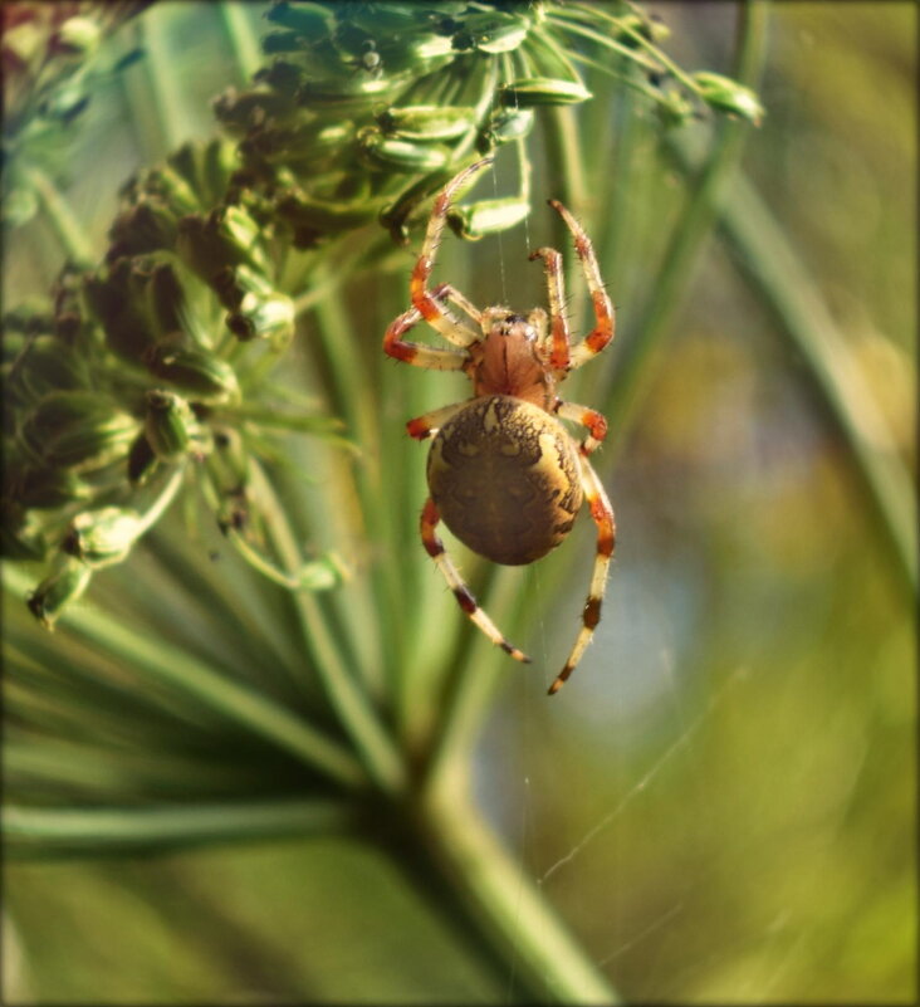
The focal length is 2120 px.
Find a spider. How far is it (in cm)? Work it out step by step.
Position in the image: (508, 425)
Edges: (478, 161), (549, 693)
Size in pixels = √((549 − 478)² + (693 − 161)²) = 537 px
True size ≈ 3.0 cm
Depth = focal length × true size / size in pixels = 2120 × 3.0 / 537 = 11.8 cm
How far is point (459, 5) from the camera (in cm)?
11.2
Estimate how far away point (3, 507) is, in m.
0.129
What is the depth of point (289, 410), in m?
0.130
